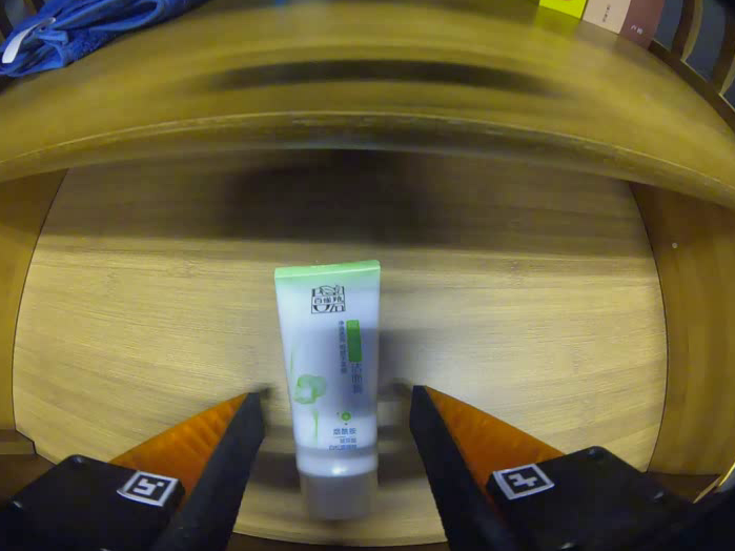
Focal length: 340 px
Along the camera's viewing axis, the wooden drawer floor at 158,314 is 17.2 centimeters out.
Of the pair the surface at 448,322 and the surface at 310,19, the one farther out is the surface at 448,322.
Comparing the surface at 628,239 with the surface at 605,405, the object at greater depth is the surface at 628,239.
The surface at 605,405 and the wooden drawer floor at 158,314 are 28.0 centimeters apart.
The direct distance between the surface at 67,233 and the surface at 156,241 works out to 9.6 centimeters.
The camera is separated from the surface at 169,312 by 17.4 centimeters.
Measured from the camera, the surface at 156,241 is 18.9 centimeters away.
